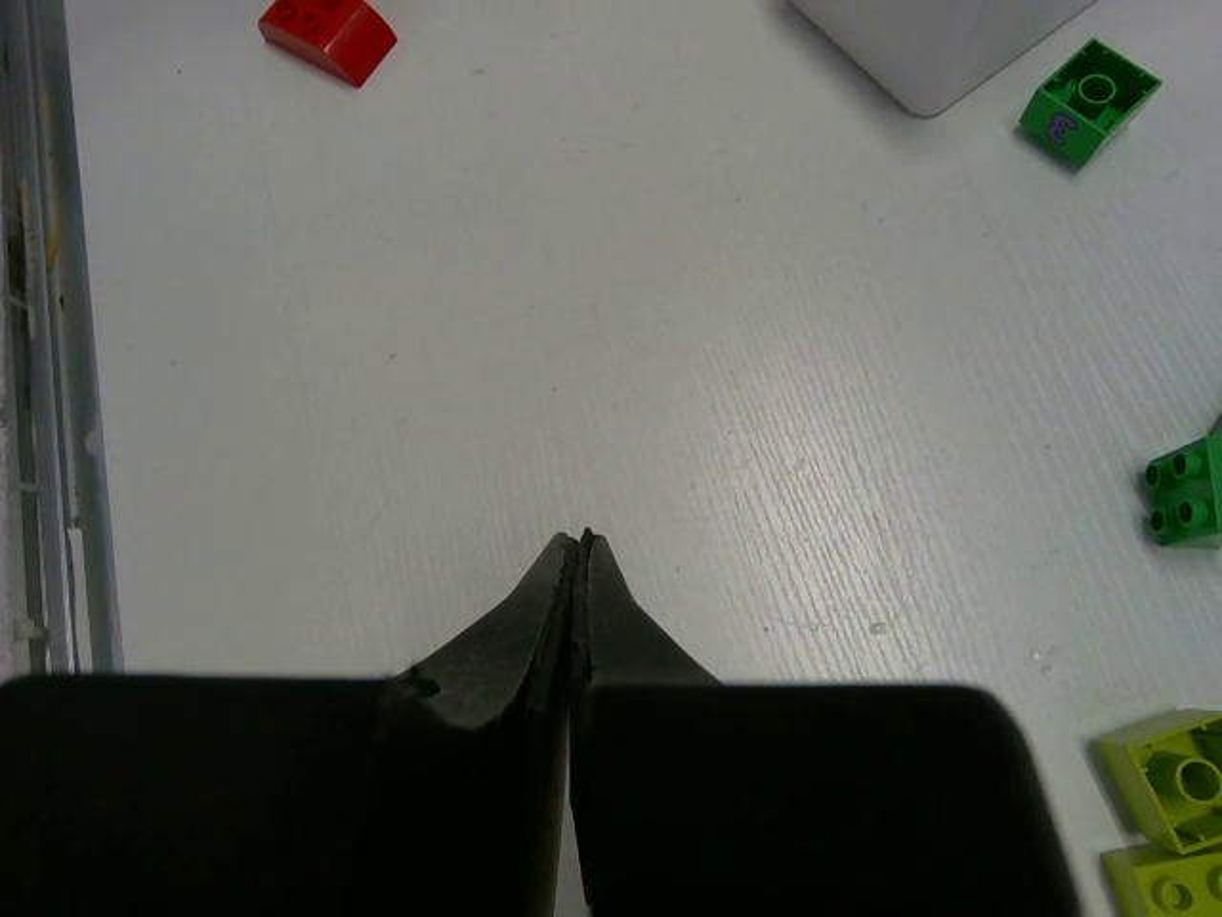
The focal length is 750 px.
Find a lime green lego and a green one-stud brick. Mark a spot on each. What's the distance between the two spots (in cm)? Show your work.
Lime green lego: at (1165, 759), depth: about 23.0 cm
Green one-stud brick: at (1093, 96), depth: about 28.9 cm
Difference across the image: about 23.7 cm
Depth difference = 28.9 - 23.0 = 5.9 cm
Total distance = sqrt(difference across the image^2 + depth difference^2) = sqrt(23.7^2 + 5.9^2) = 24.4 cm
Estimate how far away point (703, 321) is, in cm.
30.1
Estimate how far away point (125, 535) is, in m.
0.31
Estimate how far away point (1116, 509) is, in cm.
26.4
